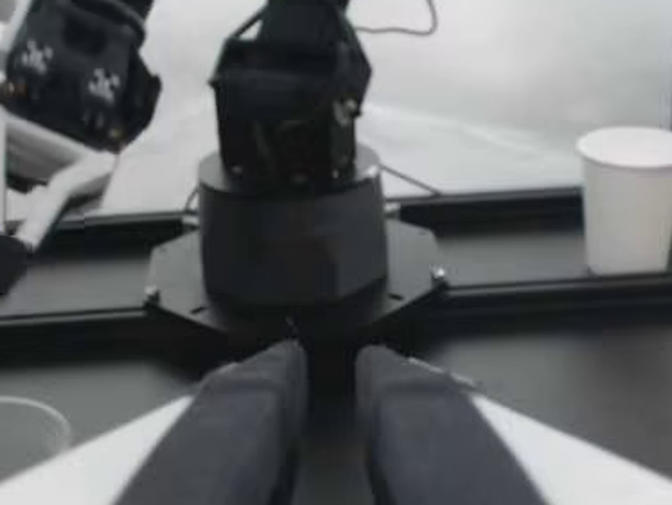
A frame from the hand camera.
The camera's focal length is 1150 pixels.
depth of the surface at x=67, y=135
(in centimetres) Close to 56.3 centimetres.
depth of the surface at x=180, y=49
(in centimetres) Close to 98.6 centimetres.
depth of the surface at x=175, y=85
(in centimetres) Close to 100.0 centimetres.
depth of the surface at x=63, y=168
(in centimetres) Close to 56.5 centimetres.
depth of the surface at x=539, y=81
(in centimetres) Close to 95.8 centimetres.
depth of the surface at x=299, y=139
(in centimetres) Close to 68.3 centimetres.
